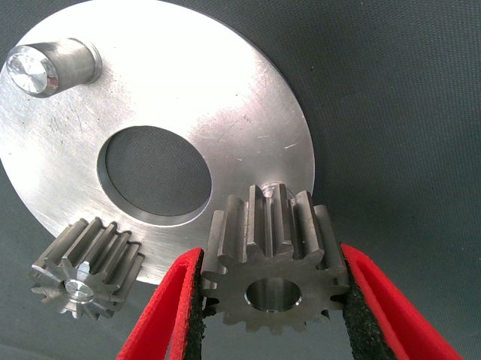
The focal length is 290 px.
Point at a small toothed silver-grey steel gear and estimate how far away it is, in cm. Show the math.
Pixel: (86, 273)
Edges: (60, 312), (115, 223)
Apparent size = √((115 − 60)² + (312 − 223)²) = 105 px
Physical size ≈ 4.6 cm
Distance from the camera = focal length × physical size / apparent size = 290 × 4.6 / 105 = 12.7 cm
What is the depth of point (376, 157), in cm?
11.9
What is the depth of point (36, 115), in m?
0.11
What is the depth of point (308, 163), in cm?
11.6
